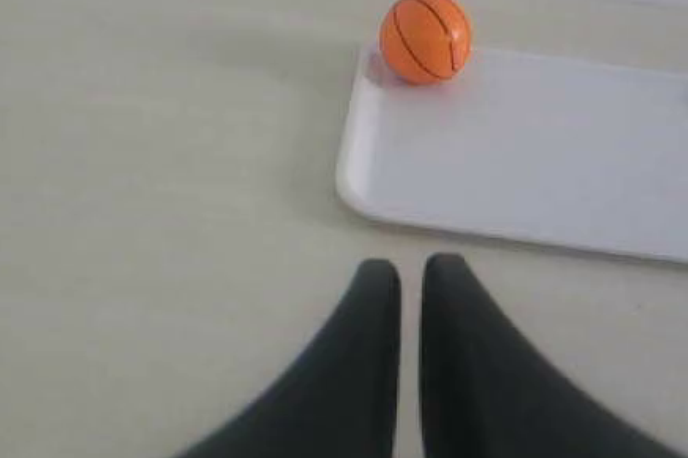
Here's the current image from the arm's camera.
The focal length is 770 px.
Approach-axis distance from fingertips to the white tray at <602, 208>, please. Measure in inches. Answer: approximately 11.3 in
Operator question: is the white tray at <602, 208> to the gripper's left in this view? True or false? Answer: false
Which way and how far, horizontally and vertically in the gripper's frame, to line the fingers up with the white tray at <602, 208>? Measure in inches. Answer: right by 4.1 in, then down by 4.5 in
